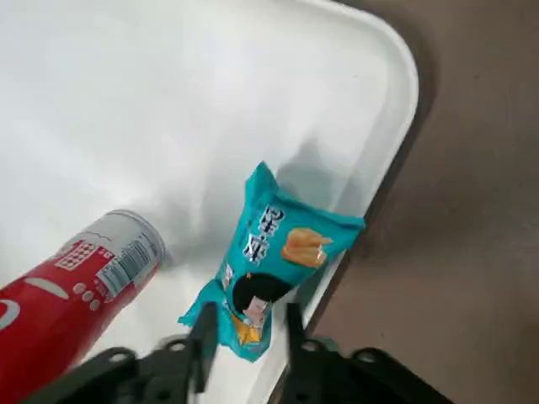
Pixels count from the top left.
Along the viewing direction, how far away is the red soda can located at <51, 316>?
Around 14.4 cm.

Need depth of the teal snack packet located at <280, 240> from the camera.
Around 14.3 cm.

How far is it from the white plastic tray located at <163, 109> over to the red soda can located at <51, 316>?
Around 11.3 cm.

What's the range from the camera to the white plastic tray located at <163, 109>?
Around 17.5 cm.

